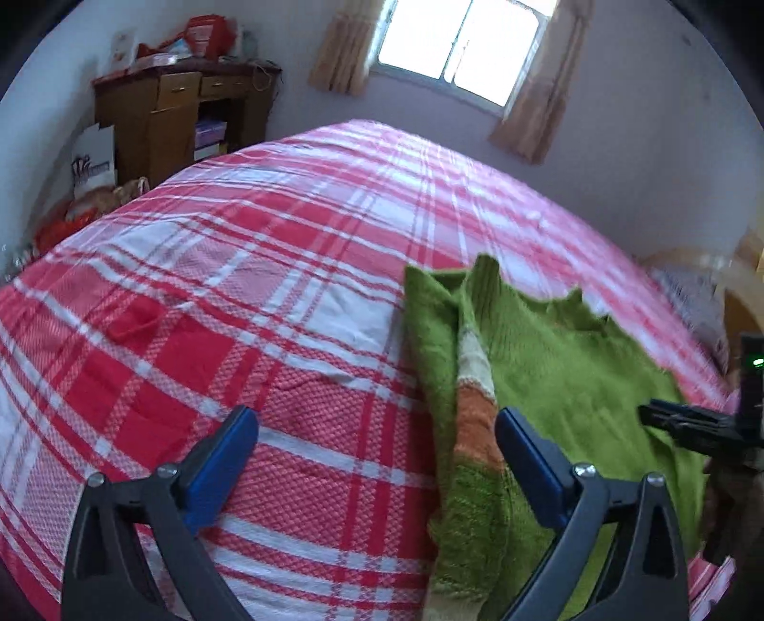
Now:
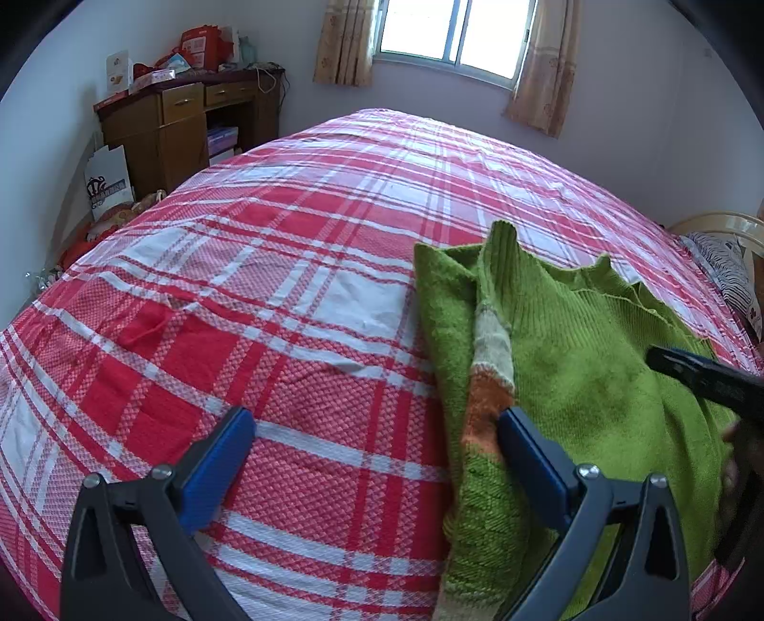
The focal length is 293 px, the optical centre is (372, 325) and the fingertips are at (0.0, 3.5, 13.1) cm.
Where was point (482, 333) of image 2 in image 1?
[465, 352]
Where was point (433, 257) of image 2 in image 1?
[422, 280]
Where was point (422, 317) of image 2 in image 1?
[410, 335]
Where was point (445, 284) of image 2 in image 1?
[432, 306]
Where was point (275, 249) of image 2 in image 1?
[269, 255]
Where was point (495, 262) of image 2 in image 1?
[477, 292]
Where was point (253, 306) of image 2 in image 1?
[247, 311]
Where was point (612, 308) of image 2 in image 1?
[581, 341]
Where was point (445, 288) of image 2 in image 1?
[432, 310]
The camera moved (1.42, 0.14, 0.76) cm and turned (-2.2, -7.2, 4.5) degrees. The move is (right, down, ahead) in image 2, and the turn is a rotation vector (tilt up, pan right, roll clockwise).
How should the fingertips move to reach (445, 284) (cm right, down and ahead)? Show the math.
Match in image 1: (432, 306)
Lens distortion: too large to triangulate
Depth ≈ 15.5 cm
Right of the camera = (x - centre x) · depth / focal length = (445 - 372) · 15.5 / 293 = 3.9 cm
Down from the camera = (y - centre y) · depth / focal length = (284 - 325) · 15.5 / 293 = -2.2 cm
From the fingertips = (right, down, depth) - fingertips = (3.9, -2.2, 15.5) - (0.0, 3.5, 13.1) = (3.9, -5.7, 2.4) cm
If I closed now, would that point be between the fingertips? no
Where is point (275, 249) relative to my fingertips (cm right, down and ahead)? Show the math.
Match in image 1: (269, 255)
Lens distortion: small
Corrected for the turn = (269, 255) rotated by (2.2, 7.2, -4.5) degrees = (303, 252)
Parallax in x = 303 - 275 = 28 px
Pixels from centre = 303 - 372 = -69 px
Depth = (focal length · move right - pixels from centre · move ahead) / parallax = (293 · 1.42 - (-69) · 0.76) / 28 = (416.06 - (-52.44)) / 28 = 468.5 / 28 = 16.7 cm
Right of the camera ≈ -5.9 cm
Down from the camera ≈ -4.6 cm
From the fingertips = (right, down, depth) - fingertips = (-5.9, -4.6, 16.7) - (0.0, 3.5, 13.1) = (-5.9, -8.1, 3.6) cm
If I closed now, would that point be between the fingertips? no
